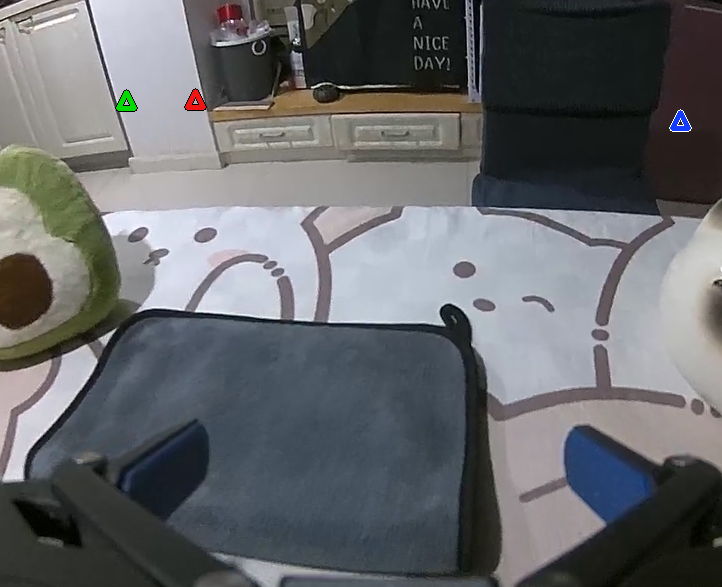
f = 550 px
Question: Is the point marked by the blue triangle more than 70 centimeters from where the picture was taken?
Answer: Yes.

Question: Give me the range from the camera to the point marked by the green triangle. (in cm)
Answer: 212.7

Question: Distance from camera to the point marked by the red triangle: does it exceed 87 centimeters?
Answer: Yes.

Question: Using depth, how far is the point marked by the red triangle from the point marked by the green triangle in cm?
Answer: 34.2

